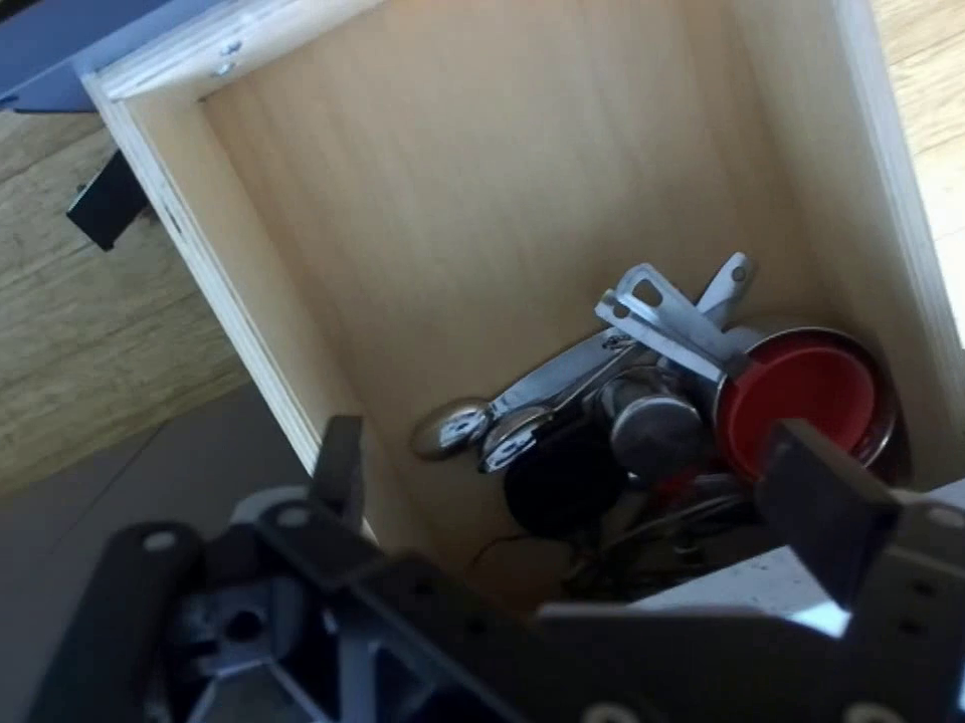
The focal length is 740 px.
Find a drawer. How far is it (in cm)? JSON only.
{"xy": [415, 171], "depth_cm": 36.1}
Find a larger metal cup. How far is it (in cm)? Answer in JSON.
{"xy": [886, 427], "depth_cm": 34.8}
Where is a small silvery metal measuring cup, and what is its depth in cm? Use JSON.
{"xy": [658, 430], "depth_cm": 36.6}
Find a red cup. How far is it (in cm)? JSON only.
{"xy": [807, 387], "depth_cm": 34.9}
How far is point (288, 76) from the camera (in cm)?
34.9
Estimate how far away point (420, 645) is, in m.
0.08
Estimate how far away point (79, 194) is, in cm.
106.4
